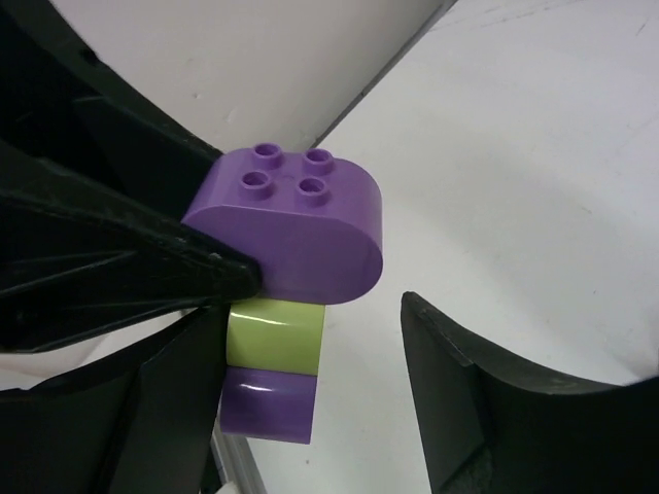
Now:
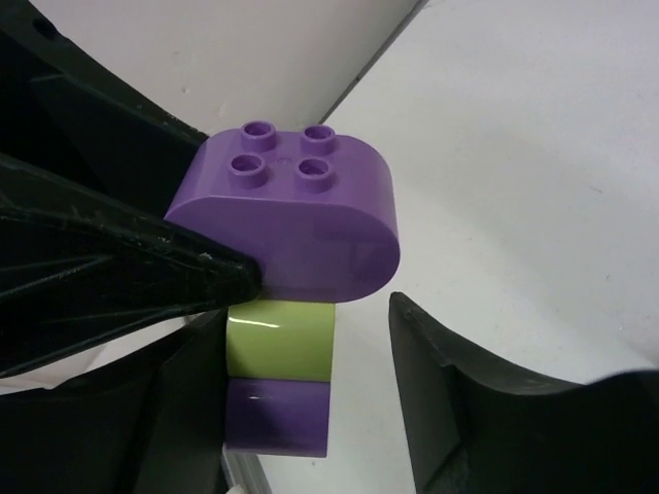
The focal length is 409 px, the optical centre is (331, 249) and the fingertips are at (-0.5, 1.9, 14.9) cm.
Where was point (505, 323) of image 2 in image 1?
[498, 331]
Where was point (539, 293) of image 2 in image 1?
[530, 306]
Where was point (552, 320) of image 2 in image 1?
[543, 331]
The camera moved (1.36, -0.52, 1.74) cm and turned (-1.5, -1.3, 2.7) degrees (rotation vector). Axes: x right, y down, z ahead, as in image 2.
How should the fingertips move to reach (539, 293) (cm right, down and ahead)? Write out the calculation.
Same point in image 1: (530, 306)
Lens distortion: small
Corrected for the turn = (530, 306) rotated by (1.5, 1.3, -2.7) degrees = (543, 286)
Parallax in y = 286 - 293 = -7 px, too small to triangulate
Estimated depth ≈ 34.1 cm
Right of the camera ≈ 17.5 cm
Down from the camera ≈ 3.7 cm
Offset = (right, down, depth) - fingertips = (17.5, 3.7, 34.1) - (-0.5, 1.9, 14.9) = (18.0, 1.8, 19.2) cm
Is that point where the fingertips would close? no
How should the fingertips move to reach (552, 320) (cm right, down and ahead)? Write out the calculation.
Same point in image 1: (543, 331)
Lens distortion: small
Corrected for the turn = (543, 331) rotated by (1.5, 1.3, -2.7) degrees = (557, 311)
Parallax in y = 311 - 320 = -9 px, too small to triangulate
Estimated depth ≈ 32.5 cm
Right of the camera ≈ 17.8 cm
Down from the camera ≈ 5.7 cm
Offset = (right, down, depth) - fingertips = (17.8, 5.7, 32.5) - (-0.5, 1.9, 14.9) = (18.3, 3.8, 17.6) cm
Is that point where the fingertips would close? no
